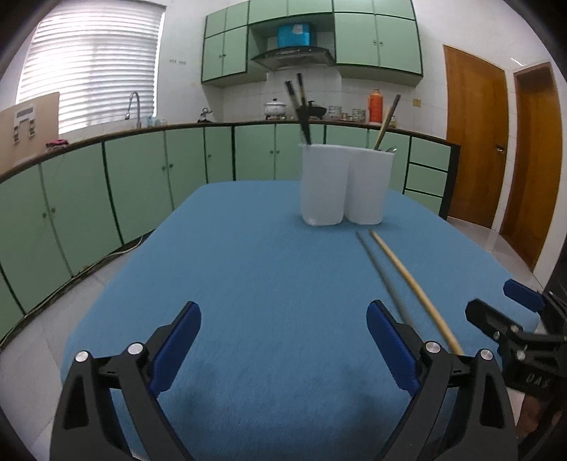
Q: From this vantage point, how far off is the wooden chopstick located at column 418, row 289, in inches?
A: 7.3 in
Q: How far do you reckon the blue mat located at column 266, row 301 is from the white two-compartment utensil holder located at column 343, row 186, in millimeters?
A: 210 mm
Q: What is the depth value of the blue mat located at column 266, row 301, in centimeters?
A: 18.5 cm
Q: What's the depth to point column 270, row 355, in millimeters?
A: 137 mm
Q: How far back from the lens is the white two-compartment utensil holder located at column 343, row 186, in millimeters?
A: 309 mm
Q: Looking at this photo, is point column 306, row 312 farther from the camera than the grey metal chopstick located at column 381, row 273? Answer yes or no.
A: No
